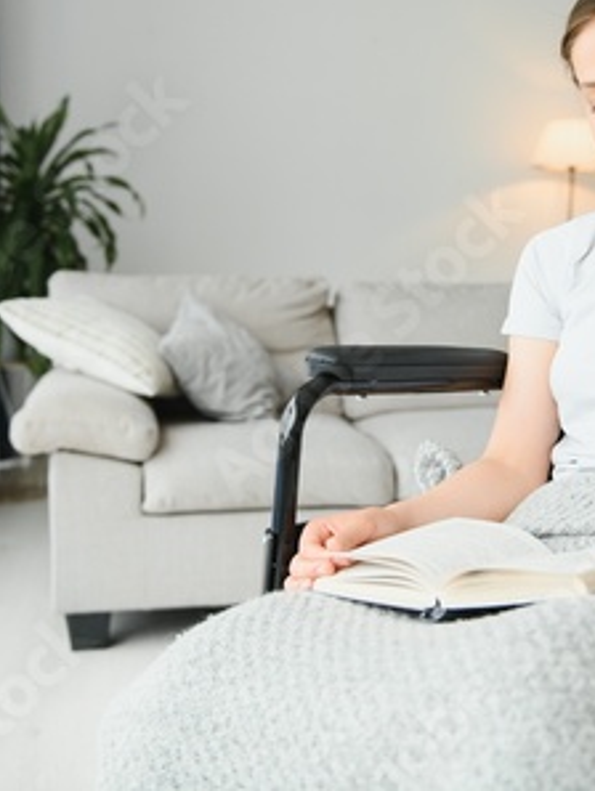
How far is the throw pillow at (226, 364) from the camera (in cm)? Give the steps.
Edges: (161, 336), (277, 408)
Physical size ≈ 31.5 cm
Size in pixels = √((277 - 161)² + (408 - 336)²) = 137 px
Focal length ≈ 1120 px
Distance = focal length × physical size / size in pixels = 1120 × 31.5 / 137 = 257.5 cm
